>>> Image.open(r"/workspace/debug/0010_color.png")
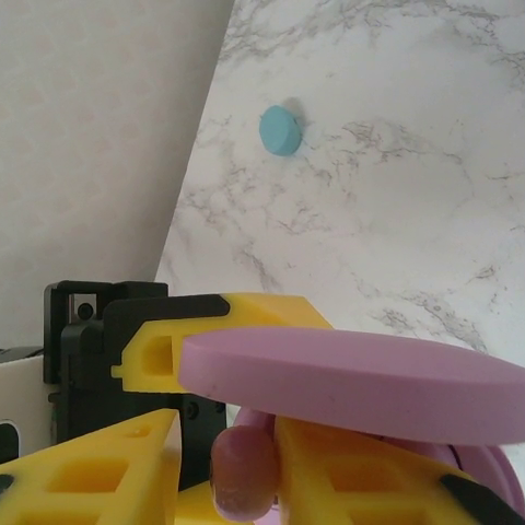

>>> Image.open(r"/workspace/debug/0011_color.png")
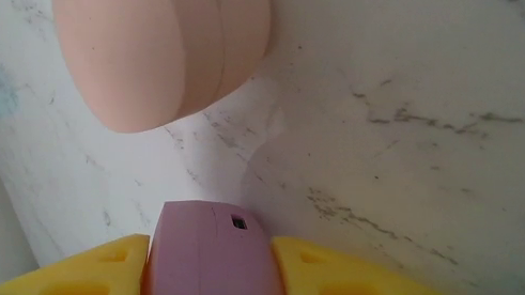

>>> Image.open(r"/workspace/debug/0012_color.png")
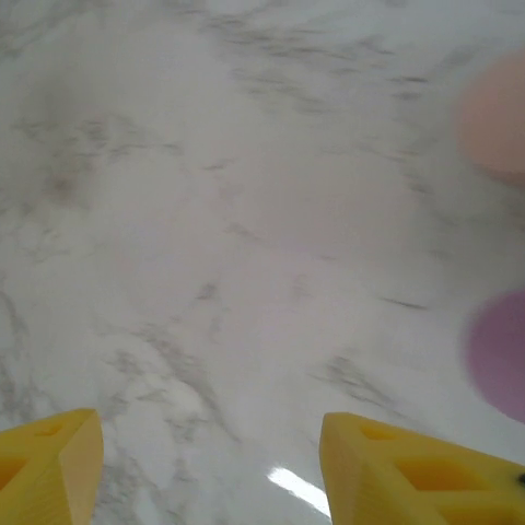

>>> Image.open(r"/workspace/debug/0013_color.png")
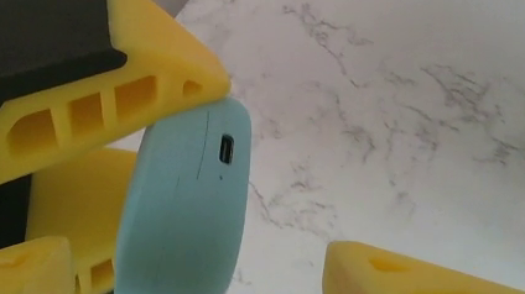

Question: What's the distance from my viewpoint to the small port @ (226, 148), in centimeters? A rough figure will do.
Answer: 12 cm

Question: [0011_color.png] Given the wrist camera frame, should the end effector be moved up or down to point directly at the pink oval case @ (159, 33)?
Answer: up

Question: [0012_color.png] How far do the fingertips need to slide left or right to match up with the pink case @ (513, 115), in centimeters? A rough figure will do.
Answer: right 9 cm

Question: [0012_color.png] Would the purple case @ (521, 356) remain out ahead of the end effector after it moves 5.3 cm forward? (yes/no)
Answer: no

